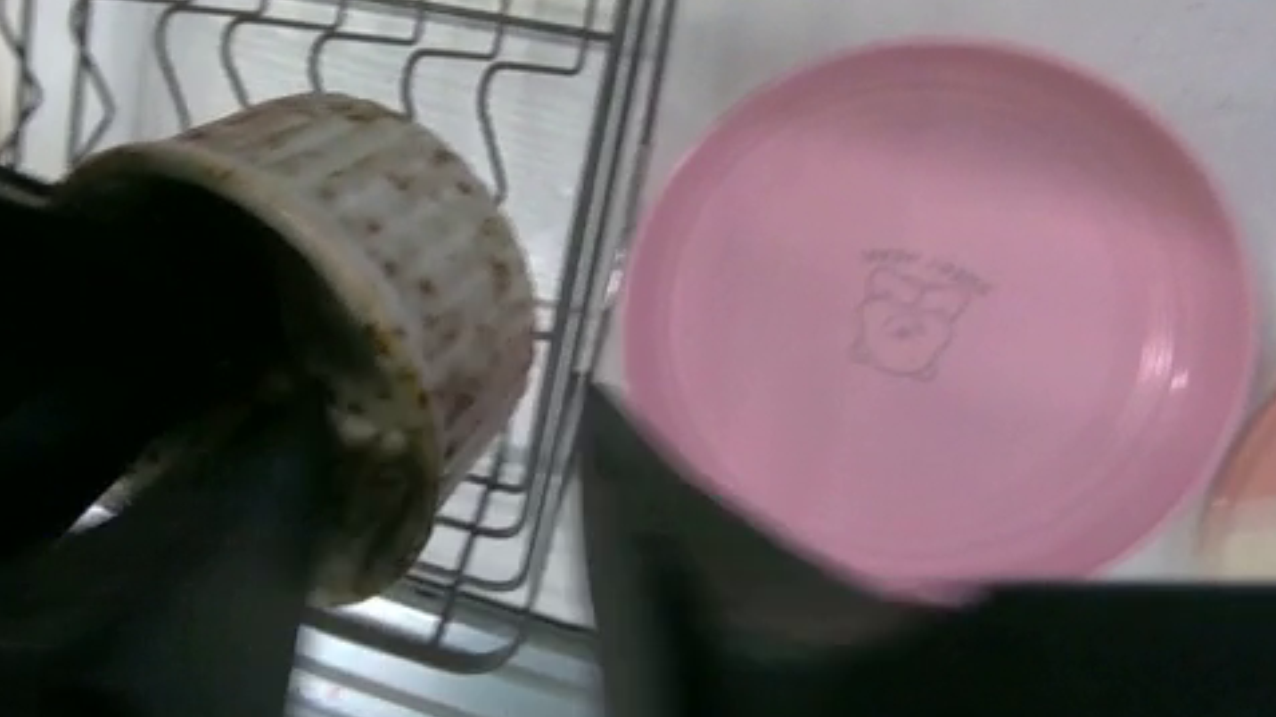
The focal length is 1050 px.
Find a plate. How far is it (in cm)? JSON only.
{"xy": [942, 292], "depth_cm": 36.6}
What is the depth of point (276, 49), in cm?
41.8
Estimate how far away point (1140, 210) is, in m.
0.339
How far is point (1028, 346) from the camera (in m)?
0.361
